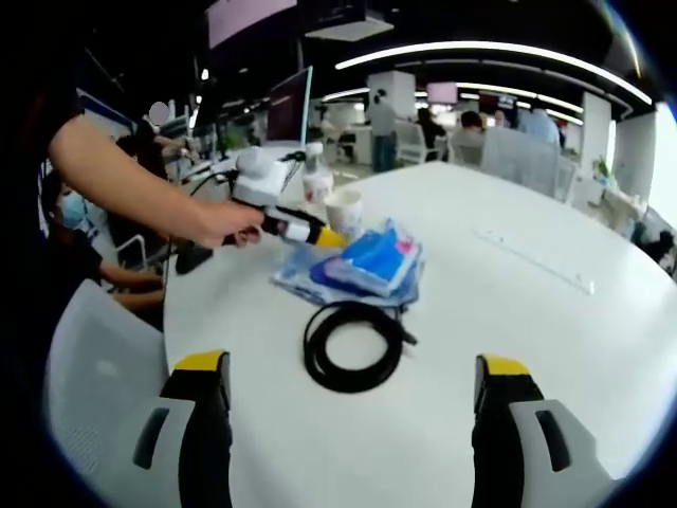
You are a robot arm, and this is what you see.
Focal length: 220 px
Question: Give me the direct distance from the cup @ [344, 212] to the coil @ [354, 346].
Answer: 21.6 centimeters

Question: Estimate depth: the coil @ [354, 346].
Answer: 23.4 centimeters

Question: Please report how much more distance separates the camera from the bottle @ [317, 179] than from the spot at pixel [214, 393].
Answer: 33.3 centimeters

